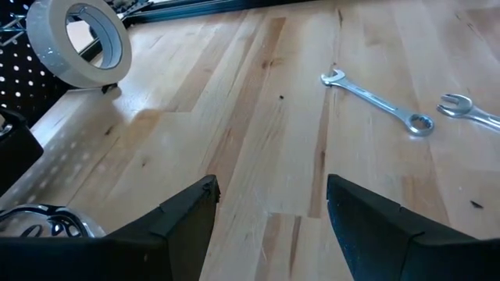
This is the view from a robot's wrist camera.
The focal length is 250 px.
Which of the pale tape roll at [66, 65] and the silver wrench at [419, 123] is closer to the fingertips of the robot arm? The silver wrench.
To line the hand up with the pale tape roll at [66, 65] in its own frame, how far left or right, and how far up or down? Left by 221 mm, up by 41 mm.
